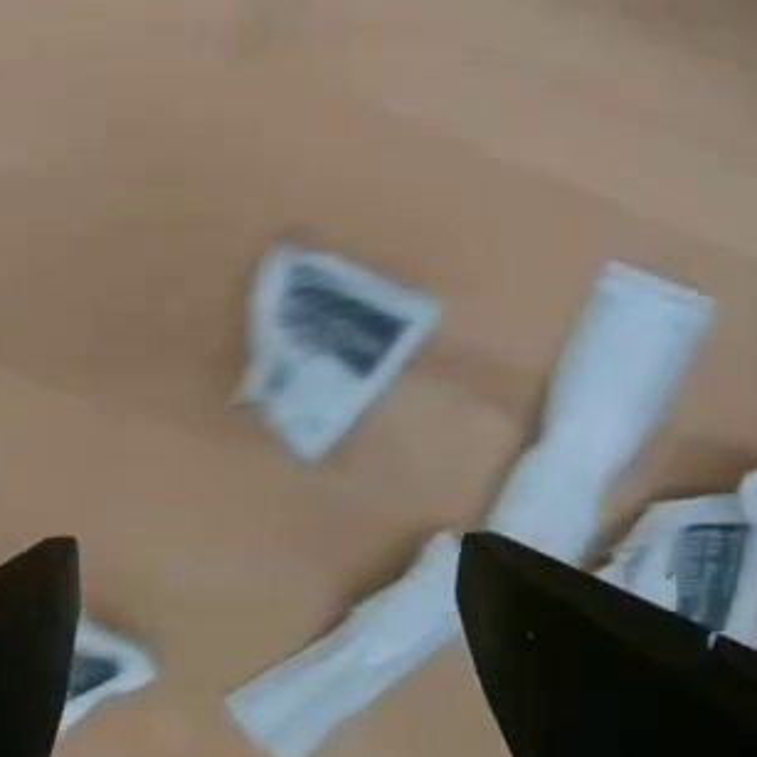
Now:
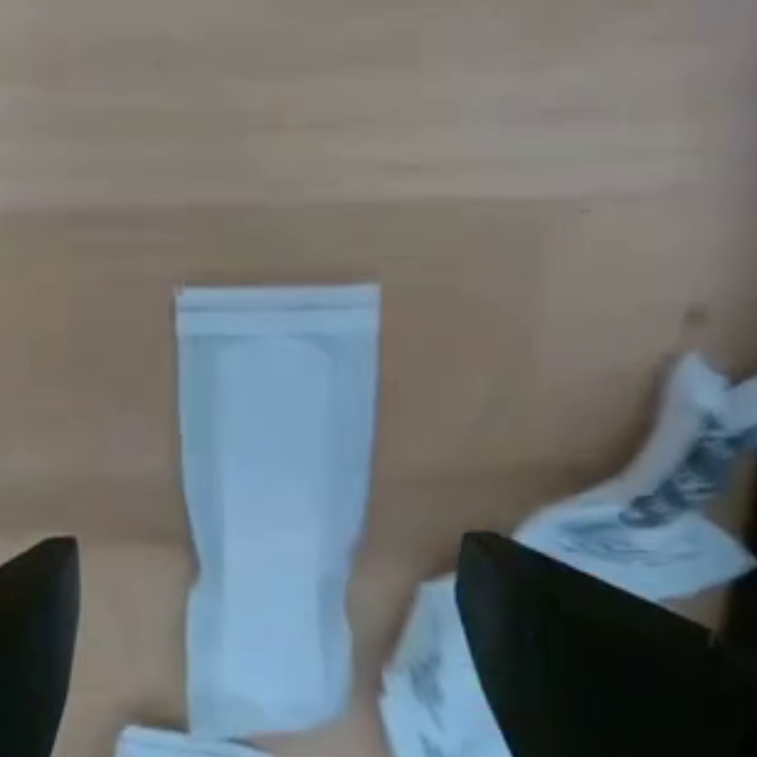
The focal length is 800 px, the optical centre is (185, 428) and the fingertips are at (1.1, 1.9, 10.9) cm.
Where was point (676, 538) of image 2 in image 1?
out of view
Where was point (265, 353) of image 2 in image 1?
[639, 318]
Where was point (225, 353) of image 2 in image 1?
[617, 309]
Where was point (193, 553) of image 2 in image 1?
[535, 429]
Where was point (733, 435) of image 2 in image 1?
out of view
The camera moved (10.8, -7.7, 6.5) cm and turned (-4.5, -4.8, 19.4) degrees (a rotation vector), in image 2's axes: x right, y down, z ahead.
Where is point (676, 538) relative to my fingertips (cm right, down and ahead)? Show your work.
In image 1: out of view, so can't triangulate
Estimated depth ≈ 14.7 cm
Right of the camera = (x - centre x) · depth / focal length = (676 - 185) · 14.7 / 800 = 9.0 cm
Down from the camera = (y - centre y) · depth / focal length = (538 - 428) · 14.7 / 800 = 2.0 cm
From the fingertips = (right, down, depth) - fingertips = (9.0, 2.0, 14.7) - (1.1, 1.9, 10.9) = (7.9, 0.1, 3.8) cm
Between the fingers? no
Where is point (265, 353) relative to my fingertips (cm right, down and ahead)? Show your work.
In image 1: (639, 318)
Lens distortion: small
With the camera's turn undone = (639, 318) rotated by (4.5, 4.8, -19.4) degrees = (663, 79)
Disparity in x = 663 - 265 = 398 px
Pixels from centre = 663 - 185 = 478 px
Depth = (focal length · move right - pixels from centre · move ahead) / disparity = (800 · 10.8 - 478 · 6.5) / 398 = (8640 - 3107) / 398 = 5533 / 398 = 13.9 cm
Right of the camera = (x - centre x) · depth / focal length = (265 - 185) · 13.9 / 800 = 1.4 cm
Down from the camera = (y - centre y) · depth / focal length = (353 - 428) · 13.9 / 800 = -1.3 cm
From the fingertips = (right, down, depth) - fingertips = (1.4, -1.3, 13.9) - (1.1, 1.9, 10.9) = (0.3, -3.2, 3.0) cm
Between the fingers? no
